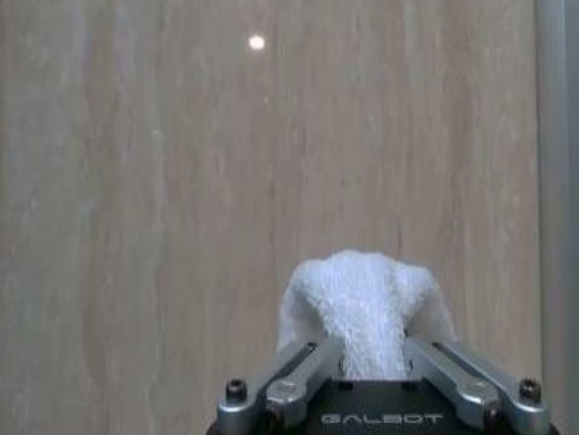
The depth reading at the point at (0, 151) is 39.8 cm.
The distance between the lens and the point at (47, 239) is 40.0 cm.
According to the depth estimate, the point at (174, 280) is 39.9 cm from the camera.
